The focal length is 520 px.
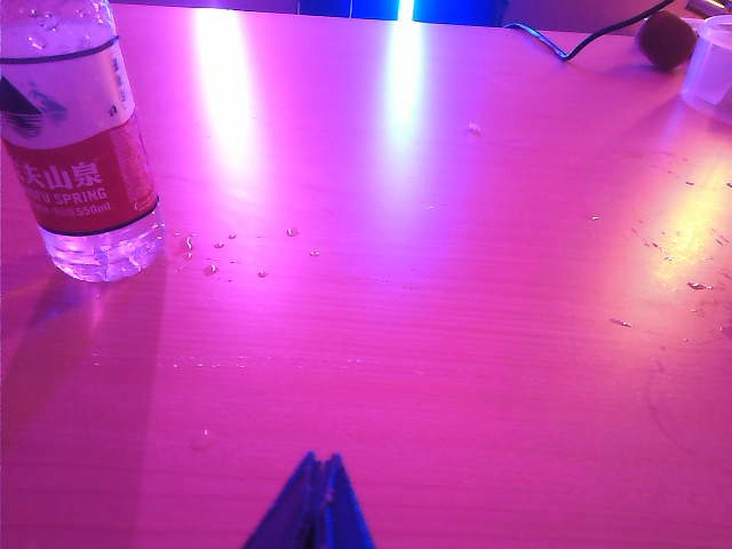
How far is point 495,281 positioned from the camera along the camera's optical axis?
32.5cm

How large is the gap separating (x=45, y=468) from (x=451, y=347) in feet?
0.633

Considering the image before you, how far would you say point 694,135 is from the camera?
52.4cm

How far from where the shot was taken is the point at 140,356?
264 millimetres

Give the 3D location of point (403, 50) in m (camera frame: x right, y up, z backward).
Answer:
(0.041, 0.295, -0.694)

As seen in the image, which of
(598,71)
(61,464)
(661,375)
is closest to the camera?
(61,464)

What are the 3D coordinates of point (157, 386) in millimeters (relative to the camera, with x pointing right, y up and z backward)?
(-103, -54, -250)

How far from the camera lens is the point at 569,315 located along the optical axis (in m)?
0.305

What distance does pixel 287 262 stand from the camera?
32.8cm

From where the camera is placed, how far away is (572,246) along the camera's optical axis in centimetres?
35.9

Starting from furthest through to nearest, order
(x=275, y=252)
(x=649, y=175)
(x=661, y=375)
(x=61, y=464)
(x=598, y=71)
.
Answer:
1. (x=598, y=71)
2. (x=649, y=175)
3. (x=275, y=252)
4. (x=661, y=375)
5. (x=61, y=464)

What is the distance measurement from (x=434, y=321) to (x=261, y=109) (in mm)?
328

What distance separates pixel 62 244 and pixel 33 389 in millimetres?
80

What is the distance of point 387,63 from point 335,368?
49.7 cm

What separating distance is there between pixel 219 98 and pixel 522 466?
45.8 centimetres

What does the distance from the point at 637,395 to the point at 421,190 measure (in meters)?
0.216

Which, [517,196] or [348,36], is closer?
[517,196]

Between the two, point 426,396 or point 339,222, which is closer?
point 426,396

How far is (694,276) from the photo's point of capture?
34.0cm

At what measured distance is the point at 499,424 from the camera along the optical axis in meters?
0.243

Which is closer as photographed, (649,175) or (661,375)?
(661,375)

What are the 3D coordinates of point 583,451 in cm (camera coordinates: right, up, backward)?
(9.5, -8.0, -23.4)

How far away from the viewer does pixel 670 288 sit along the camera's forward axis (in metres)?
0.329
